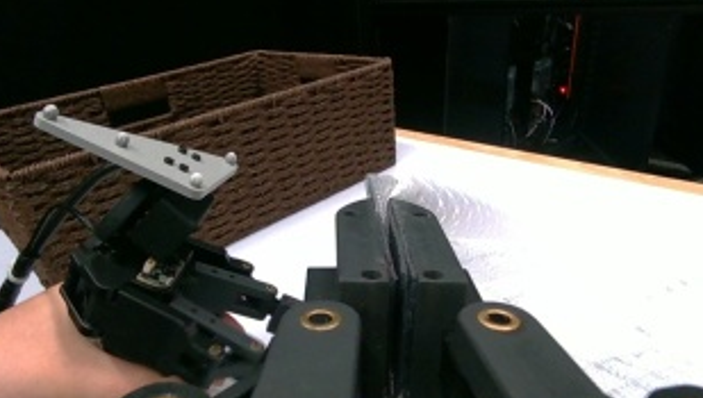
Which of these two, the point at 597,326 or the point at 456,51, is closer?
the point at 597,326

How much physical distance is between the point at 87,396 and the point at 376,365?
0.644 feet

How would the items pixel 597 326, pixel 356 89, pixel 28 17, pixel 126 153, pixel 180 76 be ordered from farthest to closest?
1. pixel 28 17
2. pixel 180 76
3. pixel 356 89
4. pixel 597 326
5. pixel 126 153

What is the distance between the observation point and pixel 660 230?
0.40 m

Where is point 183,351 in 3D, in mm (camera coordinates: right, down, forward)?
(-75, 68, 214)

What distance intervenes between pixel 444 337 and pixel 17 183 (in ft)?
1.13

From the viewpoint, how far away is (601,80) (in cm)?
171.1

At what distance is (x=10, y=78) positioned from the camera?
879mm

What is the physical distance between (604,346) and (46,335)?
11.70 inches

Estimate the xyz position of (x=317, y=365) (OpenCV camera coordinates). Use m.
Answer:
(-0.004, 0.021, 0.061)

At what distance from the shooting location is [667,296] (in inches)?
12.67

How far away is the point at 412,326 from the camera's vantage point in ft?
0.26

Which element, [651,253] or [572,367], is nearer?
[572,367]

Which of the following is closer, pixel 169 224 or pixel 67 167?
pixel 169 224

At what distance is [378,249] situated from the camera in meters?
0.09

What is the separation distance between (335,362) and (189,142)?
0.37m

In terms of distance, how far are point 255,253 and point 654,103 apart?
61.23 inches

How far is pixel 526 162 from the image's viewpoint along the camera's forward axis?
1.794 ft

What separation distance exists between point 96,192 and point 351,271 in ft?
1.10

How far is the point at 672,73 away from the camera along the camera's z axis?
1570mm

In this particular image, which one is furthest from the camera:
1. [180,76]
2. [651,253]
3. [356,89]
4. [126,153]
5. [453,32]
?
[453,32]

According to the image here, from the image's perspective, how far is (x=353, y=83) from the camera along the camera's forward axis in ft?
1.65

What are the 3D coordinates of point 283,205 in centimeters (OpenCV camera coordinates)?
(-6.6, 0.7, 48.0)
